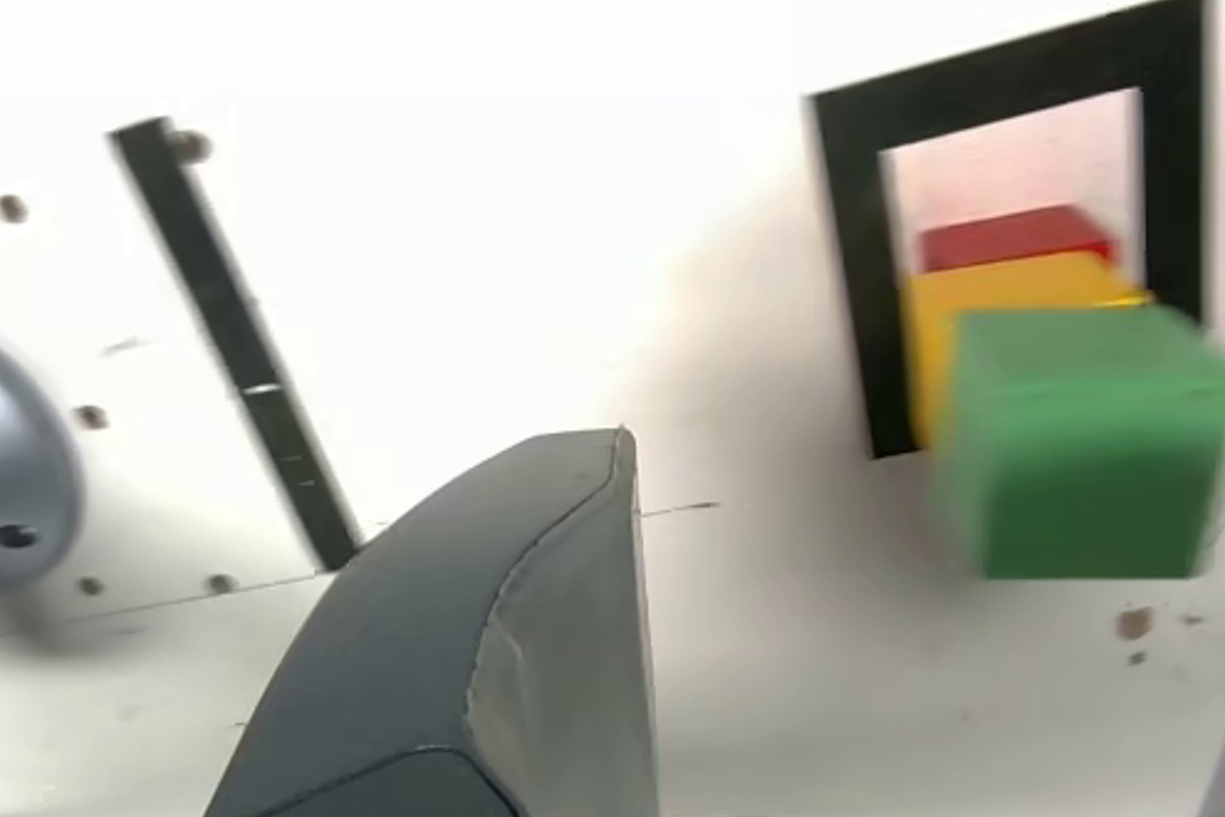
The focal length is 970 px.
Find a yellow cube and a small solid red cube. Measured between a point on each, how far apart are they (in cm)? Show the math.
Yellow cube: at (1045, 280), depth: about 21.1 cm
Small solid red cube: at (1057, 229), depth: about 23.8 cm
Difference in the image plane: about 2.5 cm
Depth difference = 23.8 - 21.1 = 2.7 cm
Total distance = sqrt(difference in the image plane^2 + depth difference^2) = sqrt(2.5^2 + 2.7^2) = 3.7 cm
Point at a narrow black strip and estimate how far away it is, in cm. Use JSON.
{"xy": [176, 206], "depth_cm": 27.9}
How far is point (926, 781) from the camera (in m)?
0.355
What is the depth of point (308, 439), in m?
0.311
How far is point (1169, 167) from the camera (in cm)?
24.8
